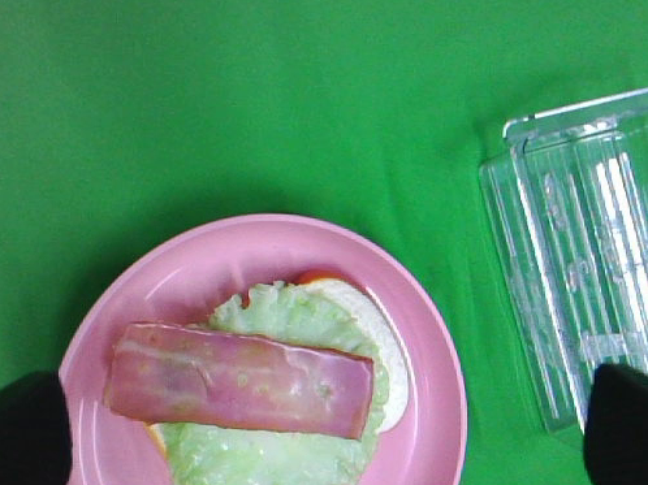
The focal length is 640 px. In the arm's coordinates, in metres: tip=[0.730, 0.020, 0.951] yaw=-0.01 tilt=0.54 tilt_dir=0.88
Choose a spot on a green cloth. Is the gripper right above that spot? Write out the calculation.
Green cloth: pixel (109, 107)
Spot straight below the gripper: (175, 327)
Gap right in the picture ≈ -0.030 m
Gap up in the picture ≈ 0.107 m
Picture right, in the arm's axes = (cos(yaw), sin(yaw)) = (cos(-0.01), sin(-0.01)) = (1.000, -0.010)
Picture up, in the arm's axes = (-sin(yaw), cos(yaw)) = (0.010, 1.000)
Move = gap right × picture right + gap up × picture up = -0.030 × (1.000, -0.010) + 0.107 × (0.010, 1.000) = (-0.029, 0.107) m
Target = tip + move = (0.730, 0.020) + (-0.029, 0.107) = (0.701, 0.127) m
Distance to move = √((-0.029)² + 0.107²) = 0.111 m
Lined up (within 0.02 m)? 0.111 ≥ 0.02, so no
